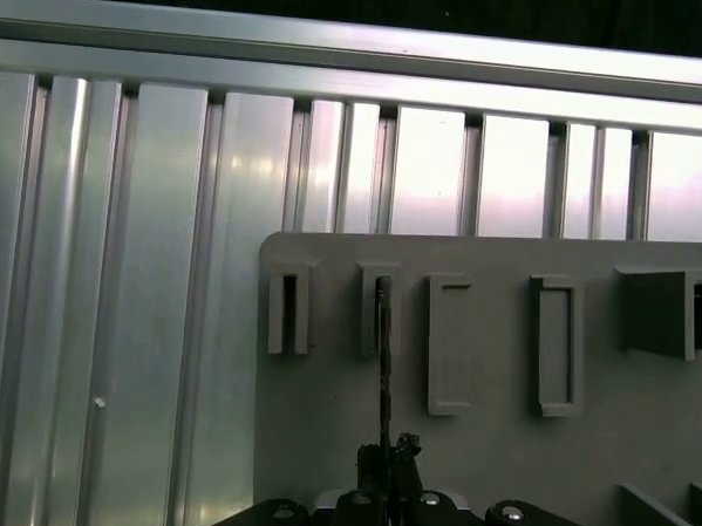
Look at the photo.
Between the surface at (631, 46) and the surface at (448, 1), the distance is 41.3 centimeters.
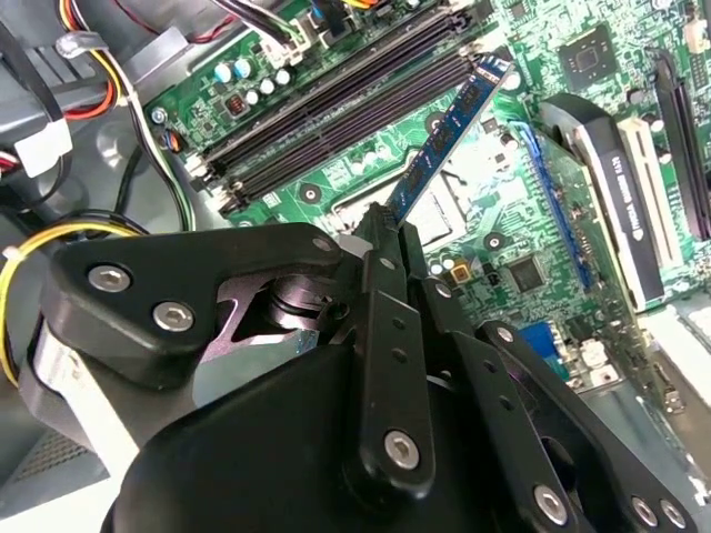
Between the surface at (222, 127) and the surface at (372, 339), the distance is 17.5 centimeters.
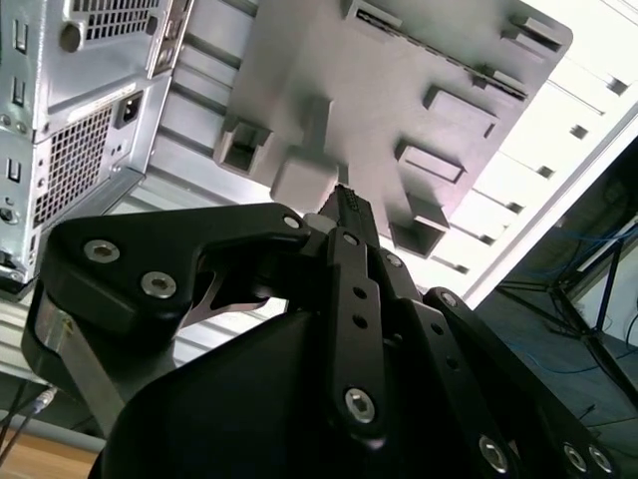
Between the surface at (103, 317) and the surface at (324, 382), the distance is 4.2 centimeters.
